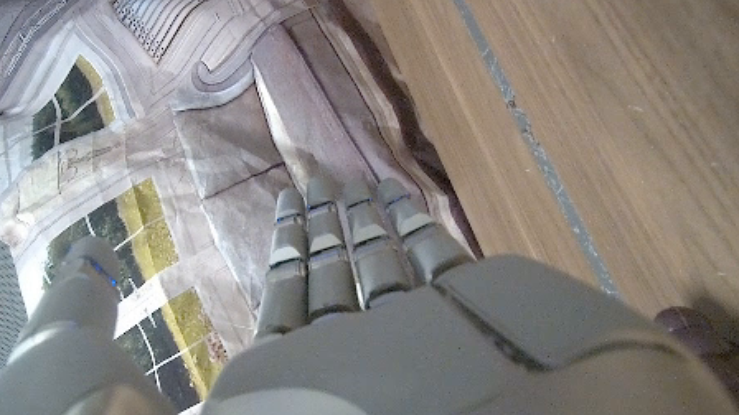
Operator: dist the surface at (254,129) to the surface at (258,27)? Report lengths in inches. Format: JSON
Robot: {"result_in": 6.0}
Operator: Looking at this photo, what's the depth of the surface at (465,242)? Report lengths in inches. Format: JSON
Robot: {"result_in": 23.5}
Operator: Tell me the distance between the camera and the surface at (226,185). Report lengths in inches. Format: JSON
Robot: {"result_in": 22.2}
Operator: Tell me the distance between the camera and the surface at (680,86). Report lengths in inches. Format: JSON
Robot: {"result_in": 7.7}
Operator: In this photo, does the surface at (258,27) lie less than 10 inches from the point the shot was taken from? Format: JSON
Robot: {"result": false}
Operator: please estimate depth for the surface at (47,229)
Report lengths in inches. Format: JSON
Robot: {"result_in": 21.0}
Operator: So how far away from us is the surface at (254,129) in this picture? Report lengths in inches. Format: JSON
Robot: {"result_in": 24.6}
